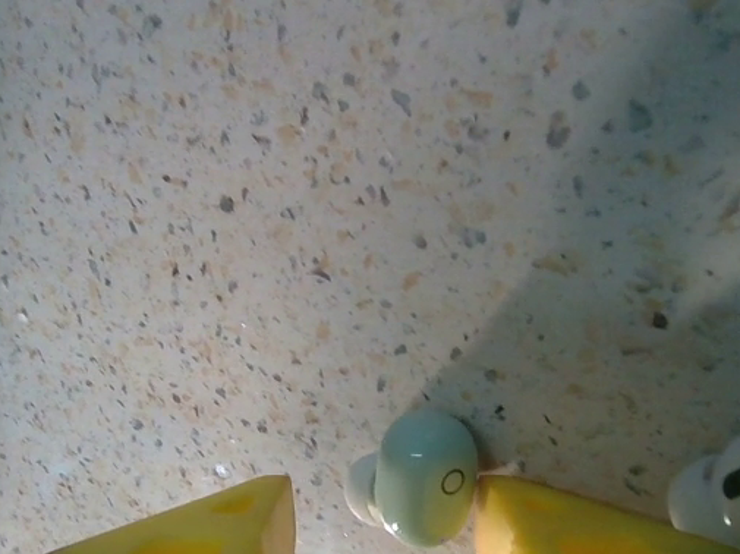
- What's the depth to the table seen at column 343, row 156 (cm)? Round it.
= 9
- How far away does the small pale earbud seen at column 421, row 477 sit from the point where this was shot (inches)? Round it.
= 3
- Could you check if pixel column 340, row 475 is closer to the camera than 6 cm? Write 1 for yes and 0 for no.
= 0
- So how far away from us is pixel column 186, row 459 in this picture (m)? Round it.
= 0.14
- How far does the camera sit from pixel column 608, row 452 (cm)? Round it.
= 8
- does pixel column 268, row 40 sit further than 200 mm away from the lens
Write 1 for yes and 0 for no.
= 0
